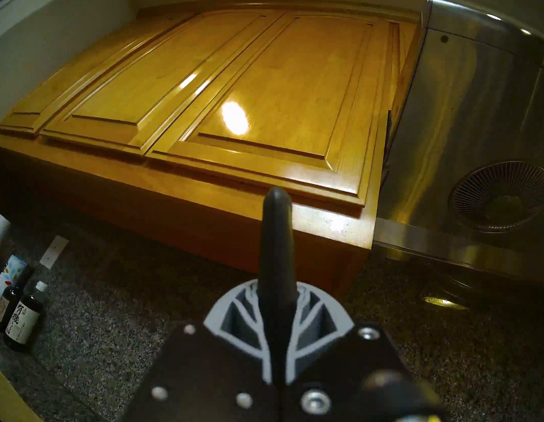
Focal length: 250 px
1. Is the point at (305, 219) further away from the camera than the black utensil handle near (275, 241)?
yes
